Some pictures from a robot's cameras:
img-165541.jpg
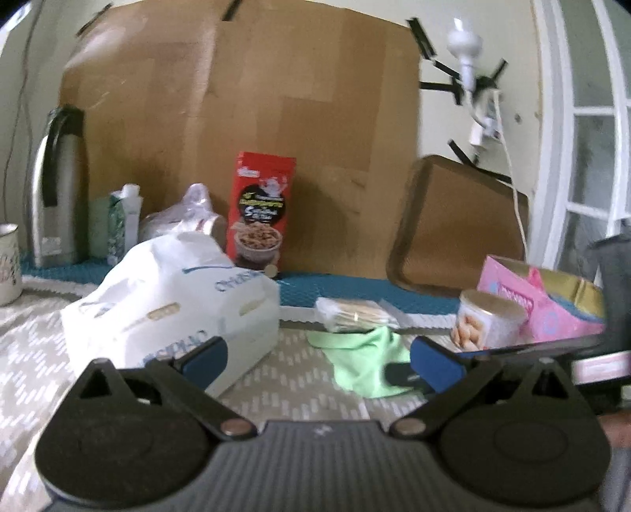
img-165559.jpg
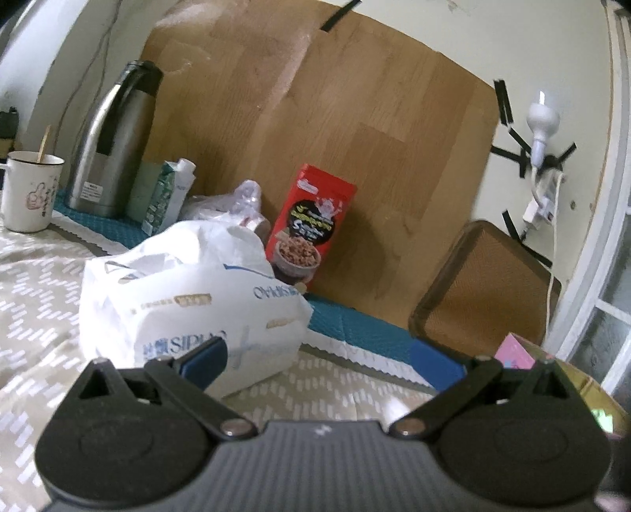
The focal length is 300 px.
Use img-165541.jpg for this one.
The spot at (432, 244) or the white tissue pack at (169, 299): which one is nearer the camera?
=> the white tissue pack at (169, 299)
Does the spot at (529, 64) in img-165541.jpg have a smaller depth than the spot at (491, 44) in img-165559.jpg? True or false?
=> false
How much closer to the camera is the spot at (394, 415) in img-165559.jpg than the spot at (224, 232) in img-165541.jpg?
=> 7.4 inches
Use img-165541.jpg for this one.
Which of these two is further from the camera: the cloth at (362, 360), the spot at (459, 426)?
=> the cloth at (362, 360)
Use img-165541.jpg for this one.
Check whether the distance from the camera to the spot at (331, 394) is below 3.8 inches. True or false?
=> false
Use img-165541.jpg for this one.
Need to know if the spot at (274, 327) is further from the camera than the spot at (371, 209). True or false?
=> false
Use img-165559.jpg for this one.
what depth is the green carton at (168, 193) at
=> 14.8 inches
